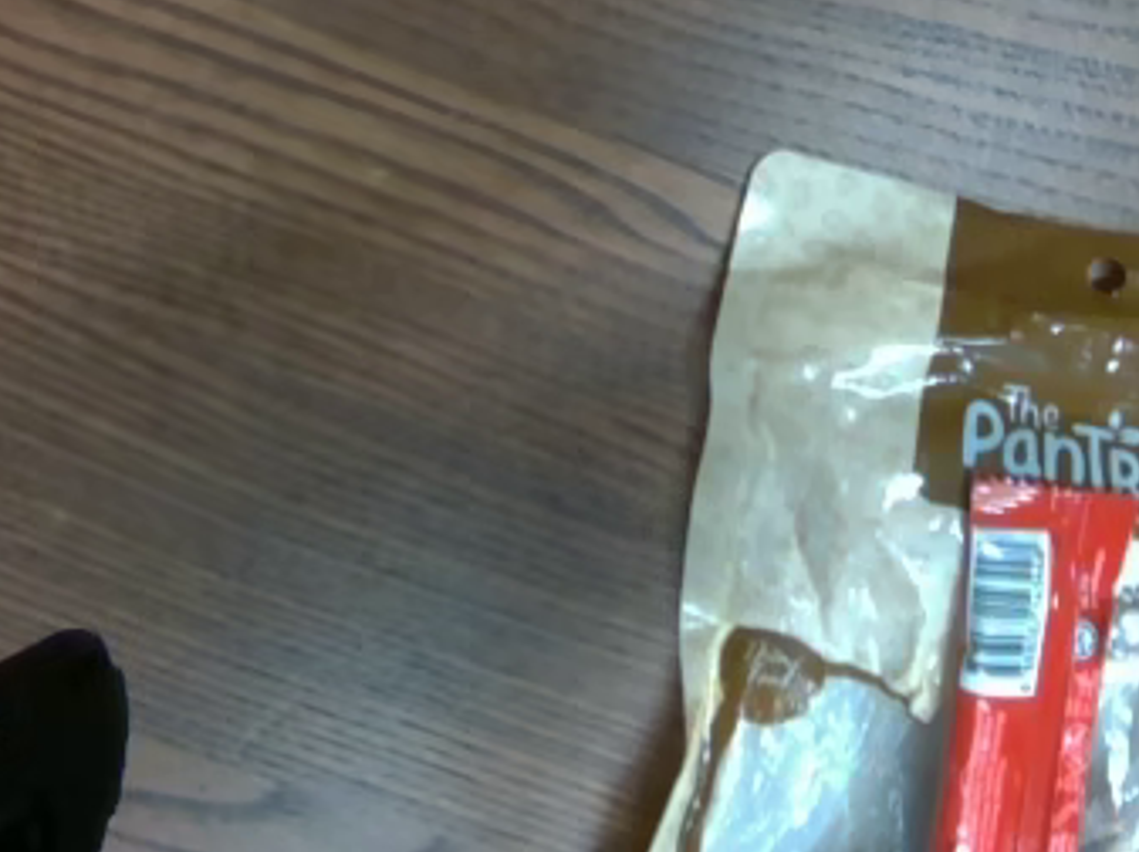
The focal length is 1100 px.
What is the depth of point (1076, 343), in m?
0.23
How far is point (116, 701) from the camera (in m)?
0.09
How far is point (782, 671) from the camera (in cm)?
23.4
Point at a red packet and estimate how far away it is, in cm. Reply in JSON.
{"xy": [1049, 535], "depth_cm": 21.3}
